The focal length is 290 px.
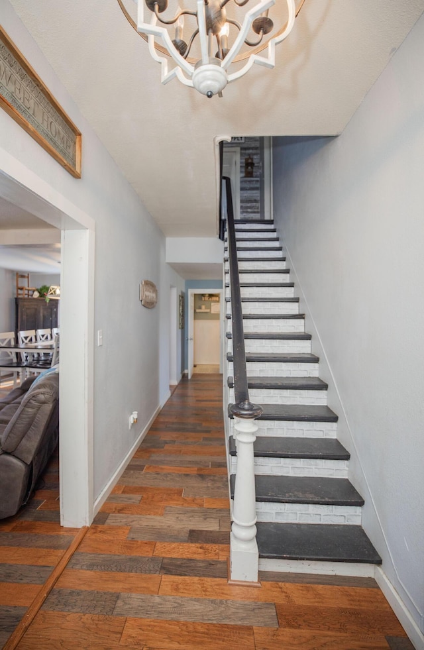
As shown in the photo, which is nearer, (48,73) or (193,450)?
(48,73)

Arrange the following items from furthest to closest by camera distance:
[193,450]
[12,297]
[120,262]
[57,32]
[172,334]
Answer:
[12,297] → [172,334] → [193,450] → [120,262] → [57,32]

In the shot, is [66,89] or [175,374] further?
[175,374]

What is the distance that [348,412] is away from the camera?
181cm

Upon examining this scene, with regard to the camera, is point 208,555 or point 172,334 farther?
point 172,334

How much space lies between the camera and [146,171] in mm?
2355

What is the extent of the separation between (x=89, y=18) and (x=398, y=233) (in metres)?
1.53

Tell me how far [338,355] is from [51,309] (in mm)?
6995

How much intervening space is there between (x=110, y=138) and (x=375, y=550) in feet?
9.28

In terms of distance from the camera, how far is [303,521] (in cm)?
164

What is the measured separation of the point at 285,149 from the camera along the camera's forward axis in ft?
11.9

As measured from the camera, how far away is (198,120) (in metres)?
1.69

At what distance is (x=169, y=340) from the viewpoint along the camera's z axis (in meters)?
5.34

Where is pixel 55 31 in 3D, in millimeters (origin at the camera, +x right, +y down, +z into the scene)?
(-633, -1186, 1157)

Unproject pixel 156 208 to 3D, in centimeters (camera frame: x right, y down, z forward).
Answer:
(-61, -129, 316)

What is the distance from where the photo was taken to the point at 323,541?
1.51m

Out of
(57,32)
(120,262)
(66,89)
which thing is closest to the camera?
(57,32)

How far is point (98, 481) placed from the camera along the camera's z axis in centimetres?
196

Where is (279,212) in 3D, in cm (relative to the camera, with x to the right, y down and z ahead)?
(96, -160, 407)

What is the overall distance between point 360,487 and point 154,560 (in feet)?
3.99

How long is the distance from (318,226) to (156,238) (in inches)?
84.1

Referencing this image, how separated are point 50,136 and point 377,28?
1461 mm

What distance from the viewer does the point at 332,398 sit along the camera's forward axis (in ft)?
6.75
